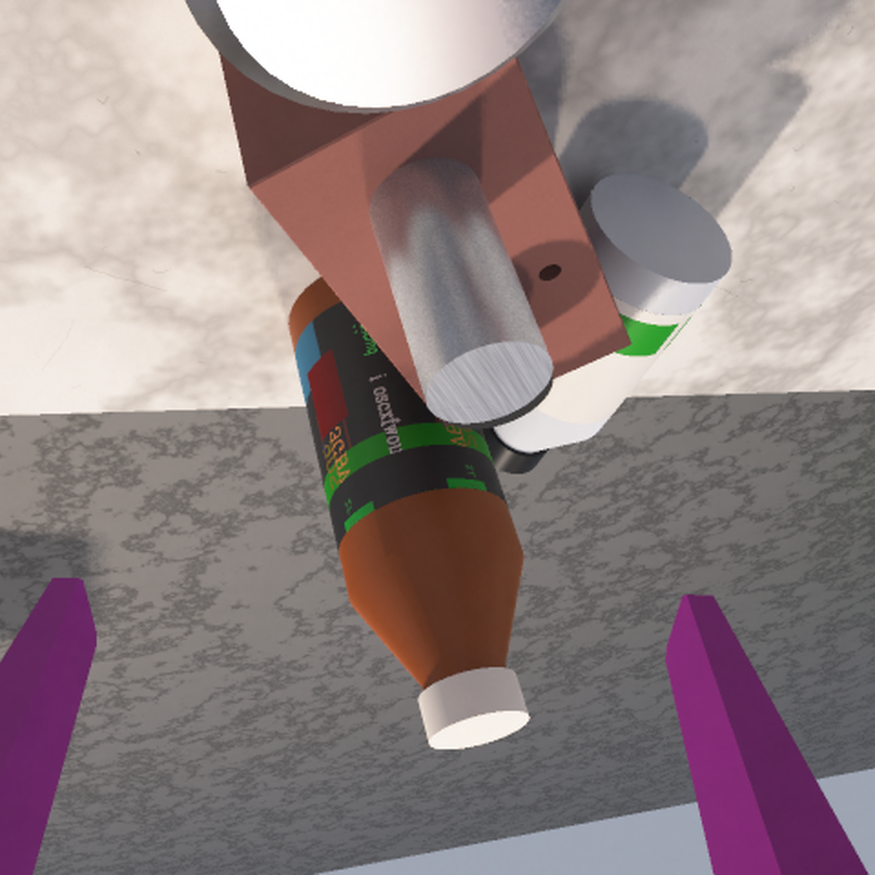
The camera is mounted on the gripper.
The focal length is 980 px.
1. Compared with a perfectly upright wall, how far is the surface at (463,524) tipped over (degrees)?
0
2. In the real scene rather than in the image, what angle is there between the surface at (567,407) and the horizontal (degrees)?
22
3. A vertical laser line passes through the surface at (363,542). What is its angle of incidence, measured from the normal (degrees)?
90
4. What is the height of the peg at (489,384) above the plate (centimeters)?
5
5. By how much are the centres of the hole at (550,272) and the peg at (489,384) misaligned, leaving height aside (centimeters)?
5
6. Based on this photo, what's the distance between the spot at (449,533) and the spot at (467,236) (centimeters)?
11
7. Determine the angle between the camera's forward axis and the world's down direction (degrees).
58
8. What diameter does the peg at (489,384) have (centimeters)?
3
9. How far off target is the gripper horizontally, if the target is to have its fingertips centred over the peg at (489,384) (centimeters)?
3
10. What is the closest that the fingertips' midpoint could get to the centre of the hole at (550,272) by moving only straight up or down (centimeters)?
8
